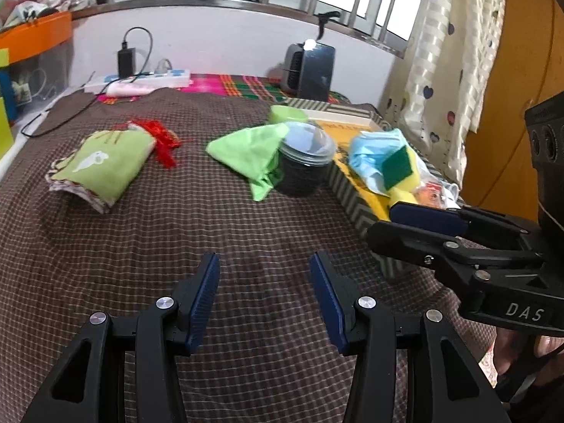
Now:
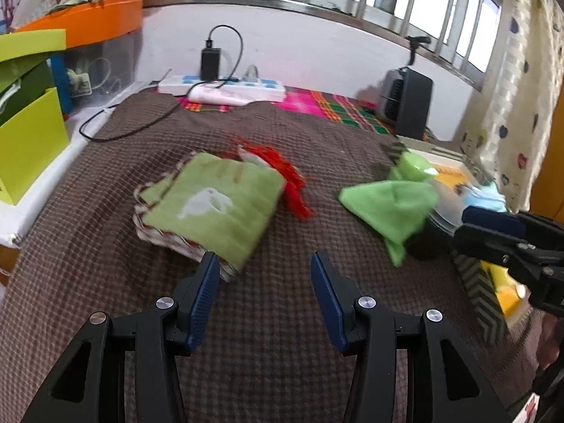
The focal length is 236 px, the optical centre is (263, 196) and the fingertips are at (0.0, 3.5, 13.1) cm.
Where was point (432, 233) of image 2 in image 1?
[288, 165]
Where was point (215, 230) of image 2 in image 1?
[92, 174]
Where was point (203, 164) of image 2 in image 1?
[97, 137]
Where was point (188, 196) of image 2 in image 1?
[83, 159]
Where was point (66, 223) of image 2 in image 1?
[8, 196]
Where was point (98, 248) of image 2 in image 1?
[27, 207]
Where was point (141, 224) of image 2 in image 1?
[50, 180]
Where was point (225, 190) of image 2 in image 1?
[107, 150]
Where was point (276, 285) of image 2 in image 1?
[138, 215]
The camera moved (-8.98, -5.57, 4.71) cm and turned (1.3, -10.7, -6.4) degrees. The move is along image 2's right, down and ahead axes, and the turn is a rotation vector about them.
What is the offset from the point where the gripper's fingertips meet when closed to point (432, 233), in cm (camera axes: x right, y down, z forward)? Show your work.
In image 1: (288, 165)
Lens distortion: too large to triangulate
Depth ≈ 18.3 cm
Right of the camera ≈ 16.3 cm
Down from the camera ≈ 3.6 cm
Offset = (right, down, depth) - fingertips = (16.3, 3.6, 18.3) - (0.0, 3.5, 13.1) = (16.3, 0.1, 5.2) cm
Between the fingers? no
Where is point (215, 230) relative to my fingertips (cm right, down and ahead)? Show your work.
In image 1: (92, 174)
Lens distortion: too large to triangulate
Depth ≈ 16.2 cm
Right of the camera = (x - centre x) · depth / focal length = (215 - 263) · 16.2 / 236 = -3.3 cm
Down from the camera = (y - centre y) · depth / focal length = (230 - 196) · 16.2 / 236 = 2.3 cm
Offset = (right, down, depth) - fingertips = (-3.3, 2.3, 16.2) - (0.0, 3.5, 13.1) = (-3.3, -1.2, 3.1) cm
Between the fingers? no
